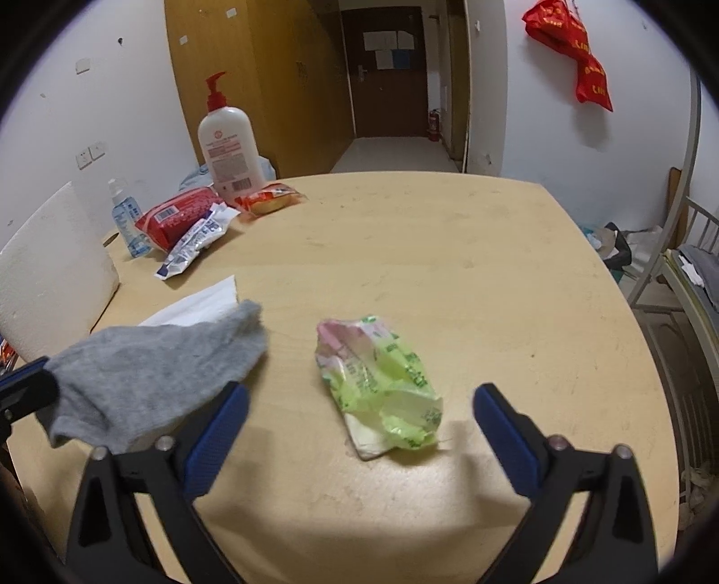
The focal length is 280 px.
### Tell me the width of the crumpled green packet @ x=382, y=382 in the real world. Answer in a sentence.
To fit around the crumpled green packet @ x=382, y=382, the fingers should spread 4.8 cm.

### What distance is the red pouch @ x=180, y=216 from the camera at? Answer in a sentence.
The camera sees the red pouch @ x=180, y=216 at a depth of 27.4 cm.

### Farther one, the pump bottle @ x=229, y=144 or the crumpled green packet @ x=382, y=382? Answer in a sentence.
Given the pump bottle @ x=229, y=144 and the crumpled green packet @ x=382, y=382, the farther one from the lens is the pump bottle.

